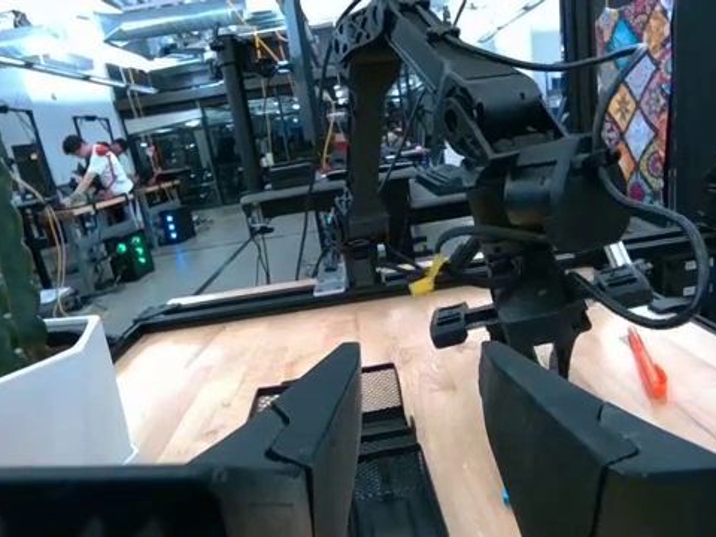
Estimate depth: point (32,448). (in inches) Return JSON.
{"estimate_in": 12.9}

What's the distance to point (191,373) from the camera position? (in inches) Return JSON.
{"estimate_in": 23.9}

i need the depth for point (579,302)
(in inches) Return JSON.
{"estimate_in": 14.1}

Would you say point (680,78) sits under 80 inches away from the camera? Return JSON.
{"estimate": false}

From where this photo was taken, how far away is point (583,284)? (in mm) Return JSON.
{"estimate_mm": 340}

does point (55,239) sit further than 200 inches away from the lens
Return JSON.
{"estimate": false}

